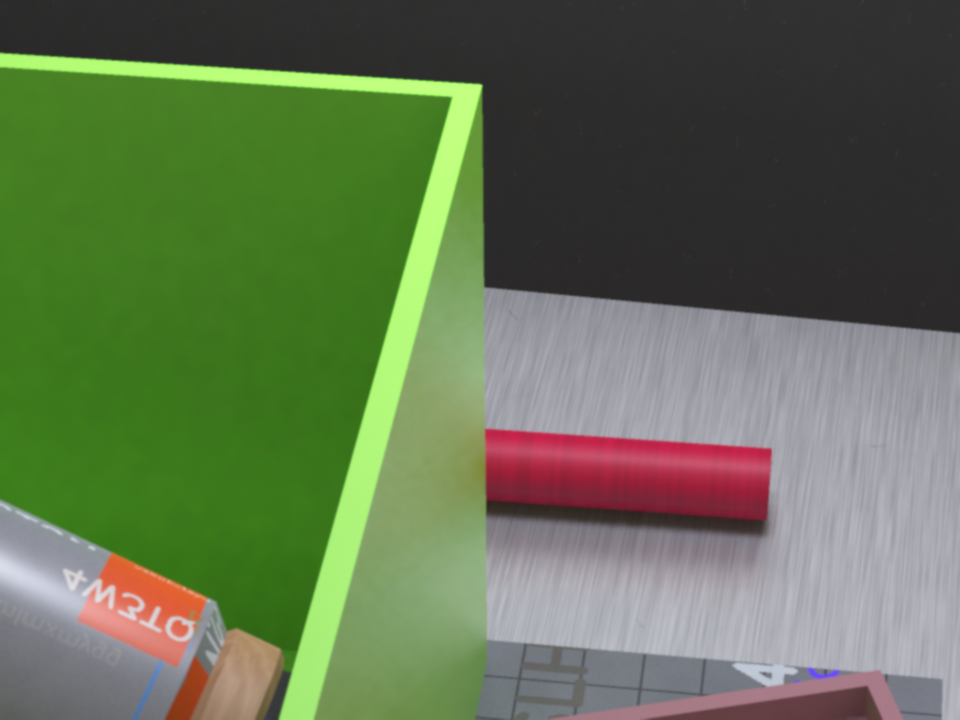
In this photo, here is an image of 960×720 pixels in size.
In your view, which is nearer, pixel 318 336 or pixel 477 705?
pixel 318 336

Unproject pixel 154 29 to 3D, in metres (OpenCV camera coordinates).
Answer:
(-0.140, -0.142, 1.257)

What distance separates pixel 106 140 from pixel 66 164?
0.052 feet

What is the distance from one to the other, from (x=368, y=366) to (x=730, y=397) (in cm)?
22.7

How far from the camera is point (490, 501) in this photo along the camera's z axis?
40.50 inches

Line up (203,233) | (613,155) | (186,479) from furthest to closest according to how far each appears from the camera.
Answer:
(613,155) → (186,479) → (203,233)

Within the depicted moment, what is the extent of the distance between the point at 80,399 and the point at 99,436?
0.049 ft

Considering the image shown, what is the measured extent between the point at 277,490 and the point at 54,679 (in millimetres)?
294

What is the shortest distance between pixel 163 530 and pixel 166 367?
66 mm

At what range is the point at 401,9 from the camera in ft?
4.03

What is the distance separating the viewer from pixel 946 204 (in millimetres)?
1239

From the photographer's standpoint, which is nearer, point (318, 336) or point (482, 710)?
point (318, 336)

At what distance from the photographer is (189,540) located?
94.0 cm

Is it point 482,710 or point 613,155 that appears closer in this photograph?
point 482,710

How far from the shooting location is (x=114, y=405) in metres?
0.91

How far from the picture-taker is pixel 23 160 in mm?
860

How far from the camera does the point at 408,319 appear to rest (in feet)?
2.43

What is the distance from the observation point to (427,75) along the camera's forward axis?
1.25 m

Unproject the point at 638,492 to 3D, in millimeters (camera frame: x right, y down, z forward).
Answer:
(55, 46, 1008)

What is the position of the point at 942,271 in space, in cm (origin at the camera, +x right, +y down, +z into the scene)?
(19.9, -3.8, 125.9)

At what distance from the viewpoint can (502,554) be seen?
1006 mm

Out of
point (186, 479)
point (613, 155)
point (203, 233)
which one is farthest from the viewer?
point (613, 155)

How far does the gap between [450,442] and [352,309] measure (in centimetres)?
7.3
